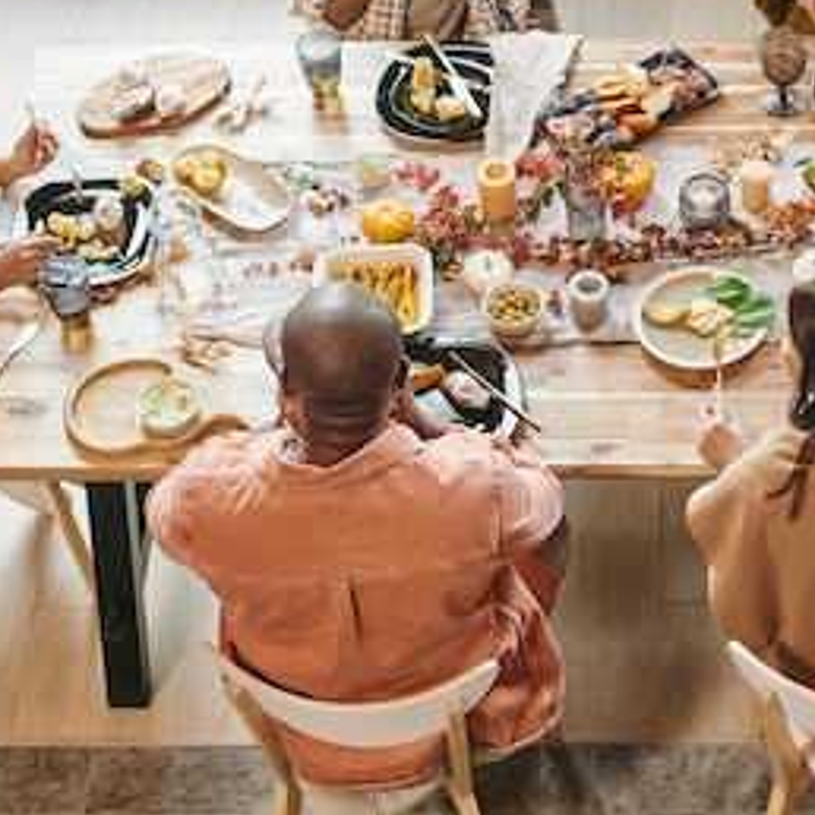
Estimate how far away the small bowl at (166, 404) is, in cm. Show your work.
Endpoints: (137, 408), (201, 408)
Actual size ≈ 9.9 cm
Apparent size = 201 - 137 = 64 px
Focal length ≈ 2150 px
Distance from the camera = focal length · actual size / apparent size = 2150 · 9.9 / 64 = 332.6 cm
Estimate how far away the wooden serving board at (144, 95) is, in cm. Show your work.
Endpoints: (76, 113), (230, 79)
Actual size ≈ 28.6 cm
Apparent size = √((230 - 76)² + (113 - 79)²) = 158 px
Distance from the camera = focal length · actual size / apparent size = 2150 · 28.6 / 158 = 389.2 cm
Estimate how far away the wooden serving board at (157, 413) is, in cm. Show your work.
Endpoints: (66, 435), (252, 416)
Actual size ≈ 29.3 cm
Apparent size = √((252 - 66)² + (435 - 416)²) = 187 px
Distance from the camera = focal length · actual size / apparent size = 2150 · 29.3 / 187 = 336.9 cm
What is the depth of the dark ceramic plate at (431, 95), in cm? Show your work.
Endpoints: (375, 94), (492, 94)
Actual size ≈ 21.3 cm
Apparent size = 492 - 375 = 117 px
Distance from the camera = focal length · actual size / apparent size = 2150 · 21.3 / 117 = 391.4 cm
